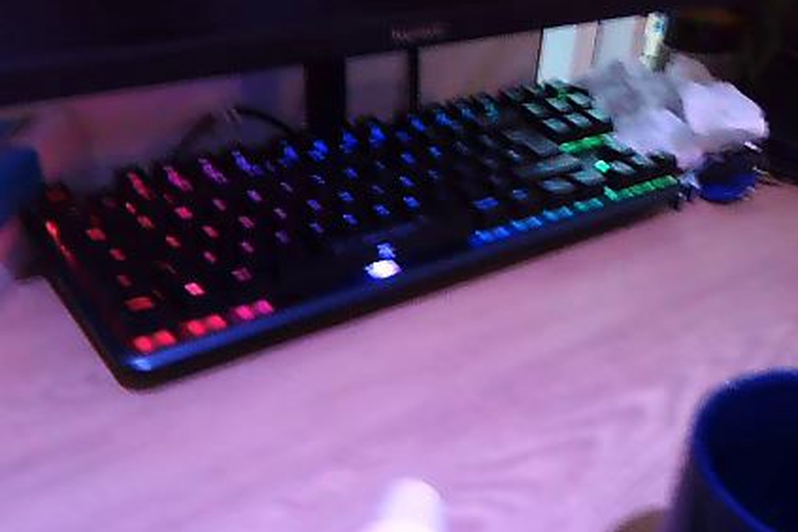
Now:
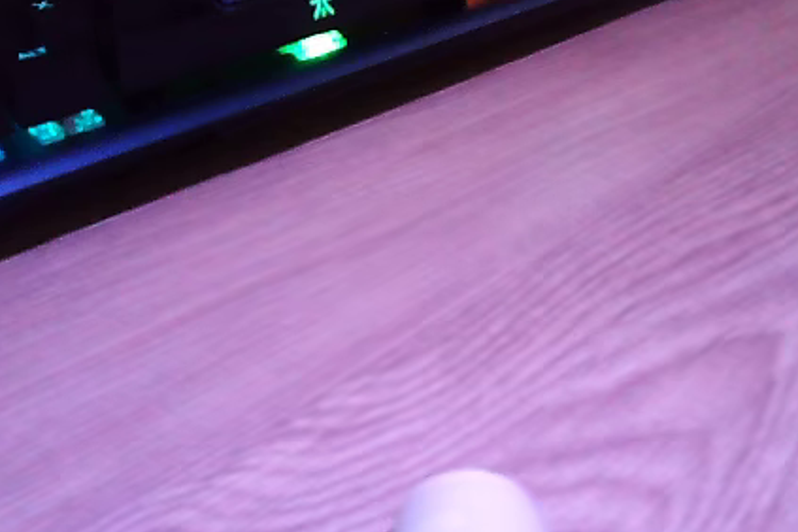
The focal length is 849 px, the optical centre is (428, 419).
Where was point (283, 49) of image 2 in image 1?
[365, 268]
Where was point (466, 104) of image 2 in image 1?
[466, 297]
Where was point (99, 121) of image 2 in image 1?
[268, 307]
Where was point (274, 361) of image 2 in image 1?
[340, 431]
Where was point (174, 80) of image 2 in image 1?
[307, 287]
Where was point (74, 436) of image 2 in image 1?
[246, 457]
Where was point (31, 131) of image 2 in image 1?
[236, 310]
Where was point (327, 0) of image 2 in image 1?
[386, 245]
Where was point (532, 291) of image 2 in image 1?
[477, 407]
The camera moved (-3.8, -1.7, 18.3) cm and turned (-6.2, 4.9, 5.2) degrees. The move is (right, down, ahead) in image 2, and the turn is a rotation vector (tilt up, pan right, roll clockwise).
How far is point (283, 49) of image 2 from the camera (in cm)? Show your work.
Same point in image 1: (365, 268)
Lens distortion: small
With the camera's turn undone = (365, 268) rotated by (6.2, -4.9, -5.2) degrees = (271, 179)
Shift in y = 179 - 49 = 130 px
Pixels from centre = 179 - 419 = -240 px
Depth = (focal length * move down - pixels from centre * move ahead) / shift = (849 * (-1.7) - (-240) * 18.3) / 130 = (-1443.3 - (-4392)) / 130 = 2948.7 / 130 = 22.7 cm
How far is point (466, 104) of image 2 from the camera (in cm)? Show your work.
Same point in image 1: (466, 297)
Lens distortion: small
With the camera's turn undone = (466, 297) rotated by (6.2, -4.9, -5.2) degrees = (378, 202)
Shift in y = 202 - 104 = 98 px
Pixels from centre = 202 - 419 = -217 px
Depth = (focal length * move down - pixels from centre * move ahead) / shift = (849 * (-1.7) - (-217) * 18.3) / 98 = (-1443.3 - (-3971.1)) / 98 = 2527.8 / 98 = 25.8 cm
